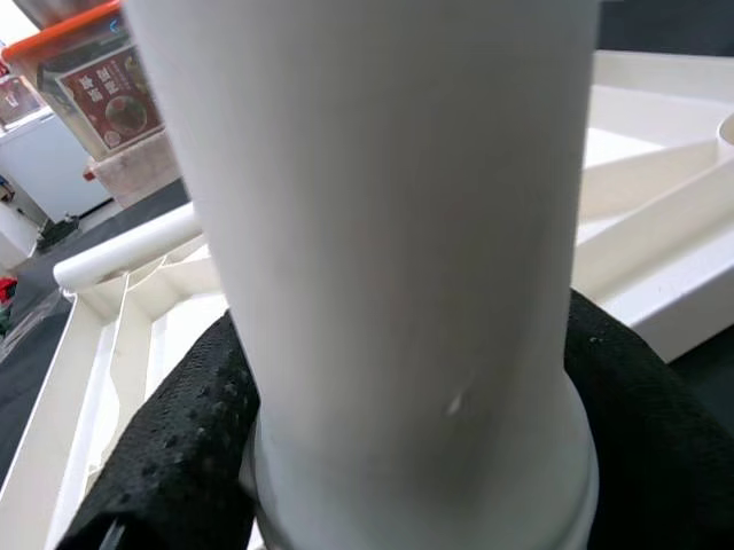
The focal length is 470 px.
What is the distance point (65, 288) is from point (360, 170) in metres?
0.439

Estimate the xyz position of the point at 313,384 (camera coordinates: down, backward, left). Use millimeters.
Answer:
(14, -62, 7)

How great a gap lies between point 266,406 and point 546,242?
43mm

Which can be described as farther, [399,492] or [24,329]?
[24,329]

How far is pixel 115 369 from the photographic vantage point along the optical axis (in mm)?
303

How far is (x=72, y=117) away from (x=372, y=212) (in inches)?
49.41

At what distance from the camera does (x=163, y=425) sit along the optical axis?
2.43 inches

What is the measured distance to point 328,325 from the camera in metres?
0.058

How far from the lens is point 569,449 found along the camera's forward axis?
0.209 ft

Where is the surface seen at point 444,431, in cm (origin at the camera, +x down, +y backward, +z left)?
(2.1, -6.4, -1.0)

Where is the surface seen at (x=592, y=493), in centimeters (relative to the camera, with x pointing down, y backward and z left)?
(2.8, -6.2, -3.0)

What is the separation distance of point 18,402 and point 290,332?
41.3 cm

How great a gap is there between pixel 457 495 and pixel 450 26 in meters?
0.057

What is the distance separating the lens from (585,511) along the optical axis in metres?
0.061

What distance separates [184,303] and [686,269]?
338 mm

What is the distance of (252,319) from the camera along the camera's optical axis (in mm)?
63

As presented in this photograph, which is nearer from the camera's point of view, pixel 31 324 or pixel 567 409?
pixel 567 409

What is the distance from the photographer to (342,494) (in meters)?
0.062

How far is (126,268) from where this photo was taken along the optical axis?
40.3 centimetres

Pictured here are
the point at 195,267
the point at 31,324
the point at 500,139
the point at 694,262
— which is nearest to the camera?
the point at 500,139

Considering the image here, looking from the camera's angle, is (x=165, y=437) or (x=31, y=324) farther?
(x=31, y=324)

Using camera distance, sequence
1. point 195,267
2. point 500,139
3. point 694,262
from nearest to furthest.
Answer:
point 500,139 < point 694,262 < point 195,267

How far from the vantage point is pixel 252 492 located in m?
0.064
